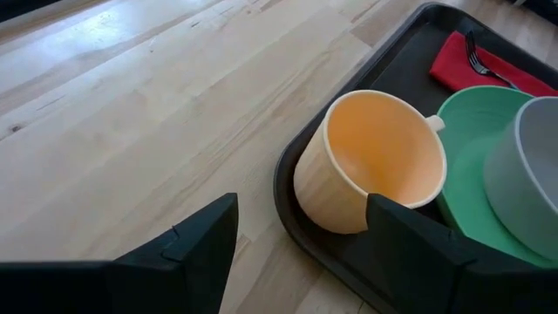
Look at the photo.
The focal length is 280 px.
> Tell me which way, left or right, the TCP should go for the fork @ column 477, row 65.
right
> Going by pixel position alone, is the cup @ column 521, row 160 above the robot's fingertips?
yes
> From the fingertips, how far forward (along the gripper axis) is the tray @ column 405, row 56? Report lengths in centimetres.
30.4
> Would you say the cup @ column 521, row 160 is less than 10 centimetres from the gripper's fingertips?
no
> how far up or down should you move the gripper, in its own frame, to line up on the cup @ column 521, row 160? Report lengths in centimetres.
2.3 down
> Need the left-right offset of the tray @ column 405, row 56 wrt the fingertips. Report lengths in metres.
0.155 to the right
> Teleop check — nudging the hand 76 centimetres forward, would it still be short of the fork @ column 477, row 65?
no
